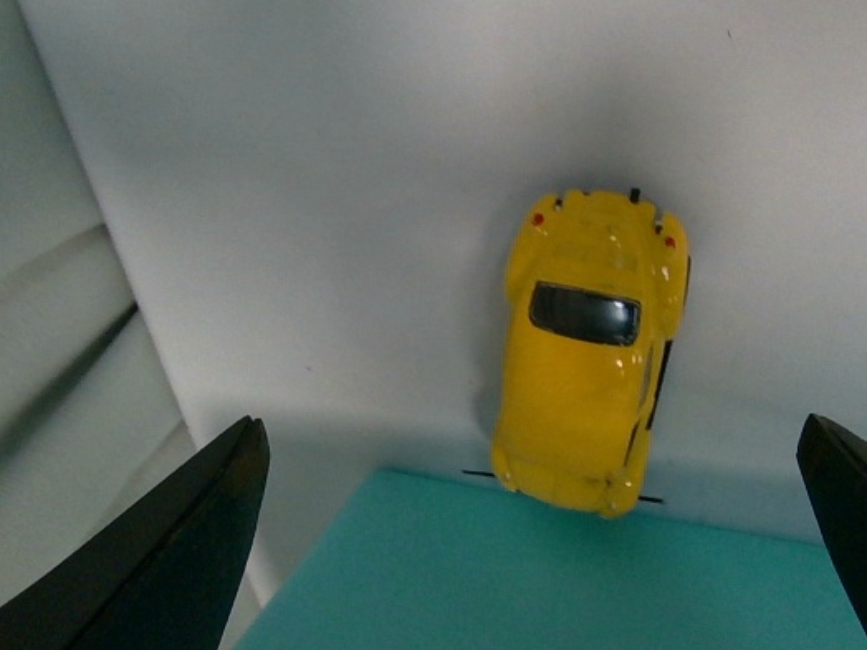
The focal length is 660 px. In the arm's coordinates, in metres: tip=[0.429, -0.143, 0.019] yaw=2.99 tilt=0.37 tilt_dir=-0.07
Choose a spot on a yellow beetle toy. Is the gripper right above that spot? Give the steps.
Yellow beetle toy: at (594, 349)
Going straight down, the gripper lands at: (601, 239)
Offset right in the image ~ 0.004 m
Offset up in the image ~ -0.021 m
Image right, in the arm's axes = (cos(yaw), sin(yaw)) = (cos(2.99), sin(2.99)) = (-0.989, 0.151)
Image up, in the arm's axes = (-sin(yaw), cos(yaw)) = (-0.151, -0.989)
Move = offset right * image right + offset up * image up = 0.004 * (-0.989, 0.151) + (-0.021) * (-0.151, -0.989) = (-0.001, 0.021) m
Goal = tip + move = (0.429, -0.143) + (-0.001, 0.021) = (0.428, -0.122) m
Distance to move = sqrt((-0.001)**2 + 0.021**2) = 0.021 m
Lined up (within 0.02 m)? 0.021 >= 0.02, so no
